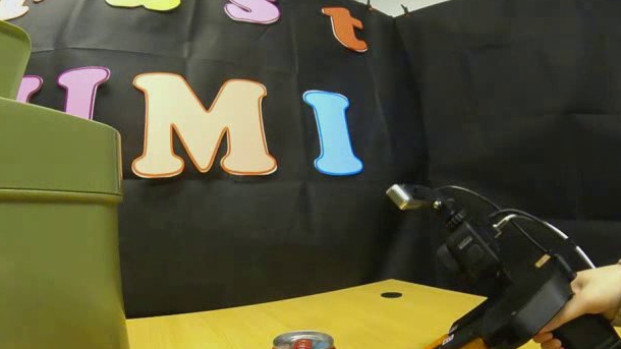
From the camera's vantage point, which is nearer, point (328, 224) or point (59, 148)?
point (59, 148)

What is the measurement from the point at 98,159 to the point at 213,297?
598 mm

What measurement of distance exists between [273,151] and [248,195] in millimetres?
143

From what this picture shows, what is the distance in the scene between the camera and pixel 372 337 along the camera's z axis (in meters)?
0.456

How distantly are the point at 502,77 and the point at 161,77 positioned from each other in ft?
3.293

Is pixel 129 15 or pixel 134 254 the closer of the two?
pixel 134 254

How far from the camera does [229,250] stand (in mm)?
671

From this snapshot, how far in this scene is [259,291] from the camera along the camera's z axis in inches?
27.07

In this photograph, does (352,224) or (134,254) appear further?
(352,224)

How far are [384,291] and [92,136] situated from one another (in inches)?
31.51

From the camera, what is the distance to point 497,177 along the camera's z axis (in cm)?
85.6

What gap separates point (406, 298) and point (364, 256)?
20.2 cm

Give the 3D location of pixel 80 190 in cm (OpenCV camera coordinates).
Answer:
(-10.1, 0.3, 11.9)

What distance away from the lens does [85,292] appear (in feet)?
0.365

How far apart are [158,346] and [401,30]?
1395mm

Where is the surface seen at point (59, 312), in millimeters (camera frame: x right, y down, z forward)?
(-106, 61, 95)

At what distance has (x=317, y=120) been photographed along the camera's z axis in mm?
883

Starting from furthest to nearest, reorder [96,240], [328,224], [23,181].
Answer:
[328,224]
[96,240]
[23,181]

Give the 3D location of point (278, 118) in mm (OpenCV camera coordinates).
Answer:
(-77, -164, 819)

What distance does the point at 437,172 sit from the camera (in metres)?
0.974

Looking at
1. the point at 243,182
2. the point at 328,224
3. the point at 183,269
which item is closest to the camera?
the point at 183,269

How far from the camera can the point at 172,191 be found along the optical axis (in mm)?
630

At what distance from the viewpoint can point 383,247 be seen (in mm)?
909
